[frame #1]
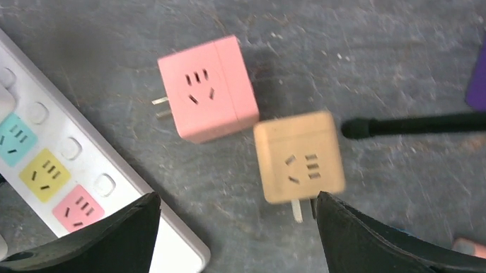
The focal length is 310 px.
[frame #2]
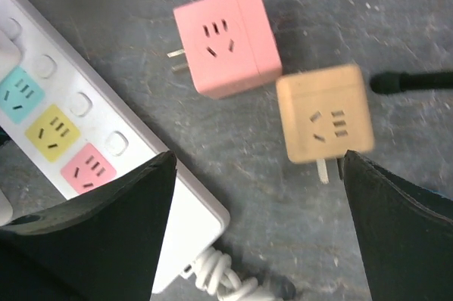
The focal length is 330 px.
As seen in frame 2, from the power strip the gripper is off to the right.
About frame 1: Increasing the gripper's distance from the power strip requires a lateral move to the right.
